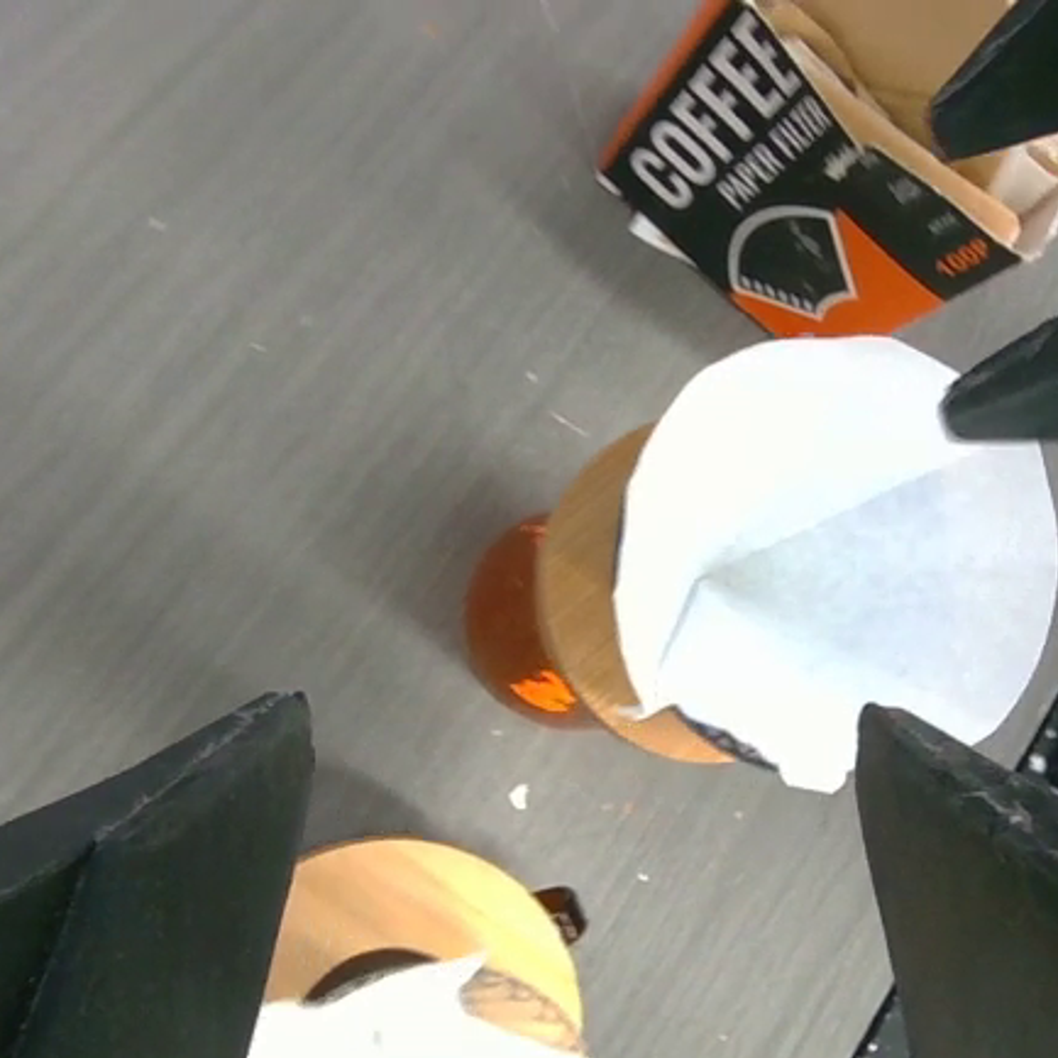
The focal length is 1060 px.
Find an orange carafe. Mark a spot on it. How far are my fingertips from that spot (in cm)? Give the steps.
Where the fingertips would meet: at (580, 719), depth ≈ 14.9 cm
Orange carafe: at (502, 621), depth ≈ 40.4 cm
Forward = object depth - fingertip depth = 40.4 - 14.9 = 25.5 cm
Right of the fingertips ≈ -3.4 cm
Down from the fingertips ≈ -0.7 cm
Total distance = √(forward² + right² + down²) = √(25.5² + (-3.4)² + (-0.7)²) = 25.7 cm
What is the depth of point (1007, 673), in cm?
24.2
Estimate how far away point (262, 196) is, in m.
0.408
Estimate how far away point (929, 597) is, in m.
0.264
